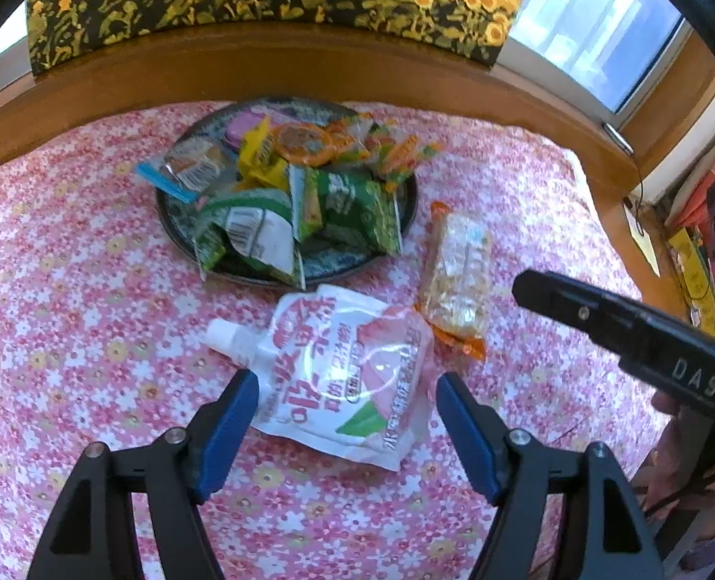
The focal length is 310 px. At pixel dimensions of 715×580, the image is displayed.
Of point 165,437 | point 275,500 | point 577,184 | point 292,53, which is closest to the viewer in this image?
point 165,437

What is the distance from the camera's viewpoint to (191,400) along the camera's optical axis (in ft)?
0.390

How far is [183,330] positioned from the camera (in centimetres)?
13.3

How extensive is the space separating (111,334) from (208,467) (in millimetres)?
108

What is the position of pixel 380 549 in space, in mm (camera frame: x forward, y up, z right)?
(104, -123, 13)

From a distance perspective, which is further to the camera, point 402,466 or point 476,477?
point 402,466

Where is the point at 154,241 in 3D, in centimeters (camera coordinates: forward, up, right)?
(14.8, 2.9, -12.0)

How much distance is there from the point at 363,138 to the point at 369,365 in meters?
0.155

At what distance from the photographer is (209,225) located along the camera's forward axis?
12.4 centimetres

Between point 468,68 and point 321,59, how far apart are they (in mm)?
151

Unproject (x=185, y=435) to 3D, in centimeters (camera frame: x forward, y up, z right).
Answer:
(6.8, -4.1, -4.8)

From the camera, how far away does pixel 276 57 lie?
179mm

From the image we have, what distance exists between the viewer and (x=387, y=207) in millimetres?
176

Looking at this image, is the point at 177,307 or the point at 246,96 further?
the point at 246,96

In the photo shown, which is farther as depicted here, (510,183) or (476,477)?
(510,183)

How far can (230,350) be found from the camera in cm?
12.4

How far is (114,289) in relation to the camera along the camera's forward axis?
5.09 inches

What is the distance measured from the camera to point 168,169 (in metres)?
0.148

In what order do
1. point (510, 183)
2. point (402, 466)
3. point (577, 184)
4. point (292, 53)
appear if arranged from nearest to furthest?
point (402, 466) → point (292, 53) → point (510, 183) → point (577, 184)

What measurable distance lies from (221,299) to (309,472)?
0.317 feet

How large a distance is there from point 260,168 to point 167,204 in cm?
6.3

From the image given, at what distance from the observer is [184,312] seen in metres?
0.137

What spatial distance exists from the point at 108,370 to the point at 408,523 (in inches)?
6.65
